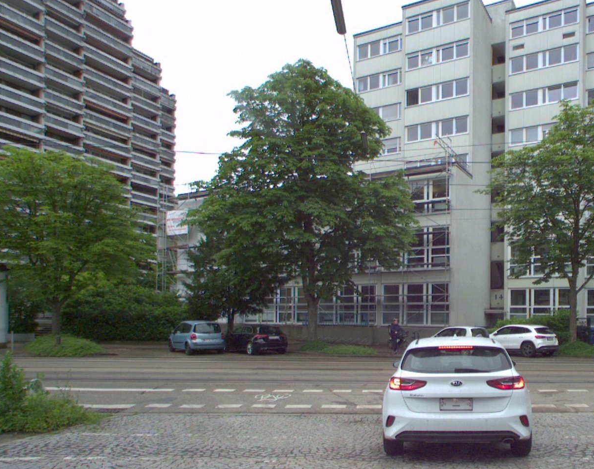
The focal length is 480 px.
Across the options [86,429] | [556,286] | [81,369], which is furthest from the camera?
[556,286]

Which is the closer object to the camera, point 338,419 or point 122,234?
point 338,419

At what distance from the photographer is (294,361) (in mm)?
19071

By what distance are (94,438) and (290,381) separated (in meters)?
6.13

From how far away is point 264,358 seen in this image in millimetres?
21751

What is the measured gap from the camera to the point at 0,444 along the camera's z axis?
23.5ft

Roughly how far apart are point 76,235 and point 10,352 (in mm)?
20266

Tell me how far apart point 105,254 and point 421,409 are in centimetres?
2455

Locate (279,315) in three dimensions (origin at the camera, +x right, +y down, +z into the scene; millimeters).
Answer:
(-1179, 6312, 38627)

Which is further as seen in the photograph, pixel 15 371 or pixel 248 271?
pixel 248 271

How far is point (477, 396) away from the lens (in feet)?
15.7

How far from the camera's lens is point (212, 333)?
928 inches

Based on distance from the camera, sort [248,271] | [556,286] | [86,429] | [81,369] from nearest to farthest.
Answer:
[86,429] < [81,369] < [248,271] < [556,286]

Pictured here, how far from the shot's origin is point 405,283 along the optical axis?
105 ft

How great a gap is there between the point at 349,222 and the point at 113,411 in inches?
562

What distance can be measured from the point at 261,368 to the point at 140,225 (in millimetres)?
16054

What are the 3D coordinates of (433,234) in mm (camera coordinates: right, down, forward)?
(9051, -132, 31129)

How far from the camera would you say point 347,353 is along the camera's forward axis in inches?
837

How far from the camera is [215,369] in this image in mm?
16102

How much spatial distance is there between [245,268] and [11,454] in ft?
64.1

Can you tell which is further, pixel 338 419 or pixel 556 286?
pixel 556 286

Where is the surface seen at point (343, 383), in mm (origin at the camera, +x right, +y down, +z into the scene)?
(1178, 3797, 12218)

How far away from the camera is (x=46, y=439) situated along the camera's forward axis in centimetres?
721
